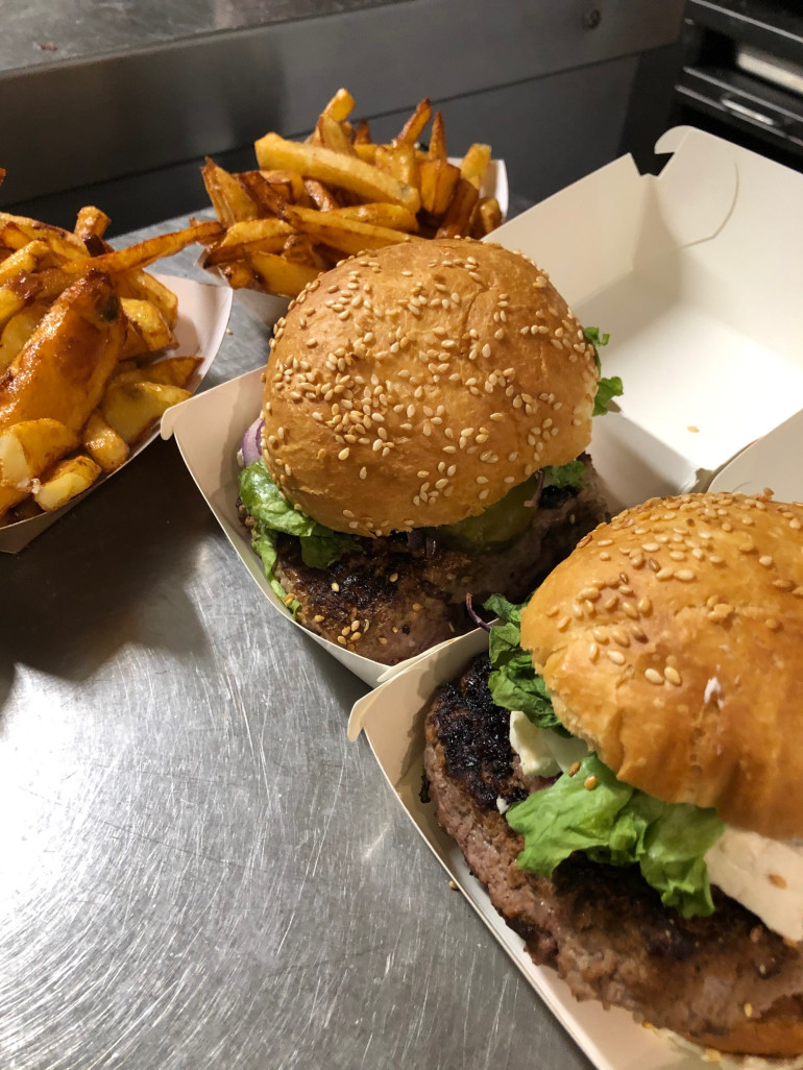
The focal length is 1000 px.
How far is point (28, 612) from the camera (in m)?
0.34
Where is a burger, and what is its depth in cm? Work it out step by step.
Pixel: (419, 441)
Edges: (339, 643), (500, 248)
Size in pixels = sqrt((500 - 339)**2 + (643 - 248)**2) = 427 px
Actual size ~ 12.7 cm
Depth = focal length * actual size / size in pixels = 1000 * 12.7 / 427 = 29.7 cm
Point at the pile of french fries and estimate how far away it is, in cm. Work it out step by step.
Pixel: (340, 198)
Edges: (208, 245), (488, 162)
Size in pixels = sqrt((488 - 208)**2 + (245 - 162)**2) = 292 px
Actual size ~ 11.0 cm
Depth = focal length * actual size / size in pixels = 1000 * 11.0 / 292 = 37.7 cm
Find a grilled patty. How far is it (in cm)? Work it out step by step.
Pixel: (430, 580)
Edges: (297, 618), (603, 519)
Size in pixels = sqrt((603 - 297)**2 + (618 - 519)**2) = 322 px
Actual size ~ 10.0 cm
Depth = focal length * actual size / size in pixels = 1000 * 10.0 / 322 = 31.1 cm
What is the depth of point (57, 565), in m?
0.35
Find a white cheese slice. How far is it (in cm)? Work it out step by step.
Pixel: (543, 748)
Edges: (511, 731), (578, 760)
Size in pixels = sqrt((578 - 511)**2 + (760 - 731)**2) = 73 px
Actual size ~ 1.9 cm
Depth = focal length * actual size / size in pixels = 1000 * 1.9 / 73 = 26.0 cm
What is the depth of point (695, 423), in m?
0.38
